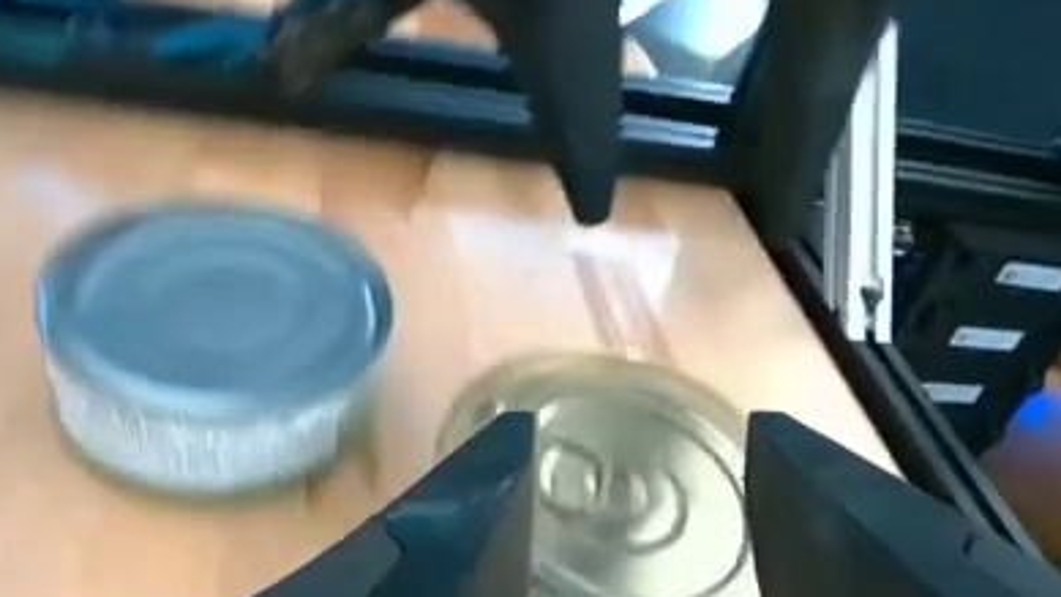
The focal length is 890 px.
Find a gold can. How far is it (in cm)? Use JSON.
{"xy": [625, 522], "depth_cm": 18.4}
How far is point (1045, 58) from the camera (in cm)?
75.1
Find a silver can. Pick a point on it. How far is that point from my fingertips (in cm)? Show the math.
Where the fingertips would meet: at (629, 452), depth ≈ 11.0 cm
Silver can: at (214, 331), depth ≈ 21.3 cm
Ahead = object depth − fingertip depth = 21.3 − 11.0 = 10.3 cm
Right of the fingertips ≈ -9.1 cm
Down from the fingertips ≈ -1.1 cm
Straight-line distance = √(ahead² + right² + down²) = √(10.3² + (-9.1)² + (-1.1)²) = 13.8 cm
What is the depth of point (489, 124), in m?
0.366
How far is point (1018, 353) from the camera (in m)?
0.489
